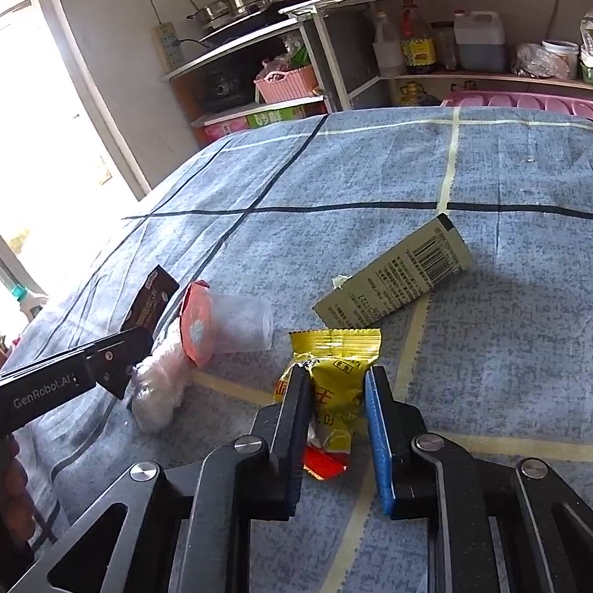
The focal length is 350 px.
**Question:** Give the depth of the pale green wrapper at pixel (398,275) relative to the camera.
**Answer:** 0.169 meters

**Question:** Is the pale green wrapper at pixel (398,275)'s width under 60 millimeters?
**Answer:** Yep

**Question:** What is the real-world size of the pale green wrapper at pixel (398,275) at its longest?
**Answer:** 0.084 meters

